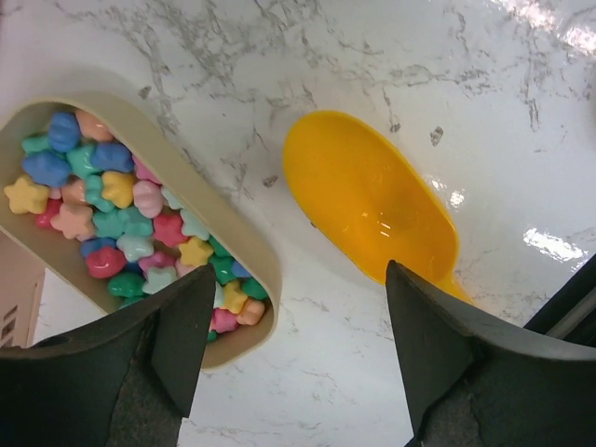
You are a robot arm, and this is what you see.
distance camera the spot at (50, 164)
Give it in mm. A rough figure will do.
Answer:
207 millimetres
Next: depth of the spot at (190, 241) minus depth of the spot at (197, 17). Give it in mm. A rough figure will do.
Answer:
41 millimetres
For this image, determine the depth of the spot at (135, 47). Give it in mm. A rough figure will do.
Answer:
204 millimetres
what's the real distance the spot at (442, 383) to the spot at (190, 241)
Give it in mm. A rough figure will do.
Answer:
185 millimetres
distance from the spot at (526, 90) to the spot at (77, 84)? Give it in mm. A rough figure will do.
Answer:
259 millimetres
Figure out the depth difference between the spot at (526, 90) and the closer spot at (442, 383)
Give it in mm. A rough figure will do.
Answer:
113 millimetres
How far does the spot at (77, 84) lie from the point of view of this shot? Give it in mm. A rough figure will do.
Answer:
215 millimetres
If I drew a straight line from the spot at (50, 164) to the spot at (197, 17), how long would it be? Give it in mm. A rough figure will do.
Answer:
118 millimetres
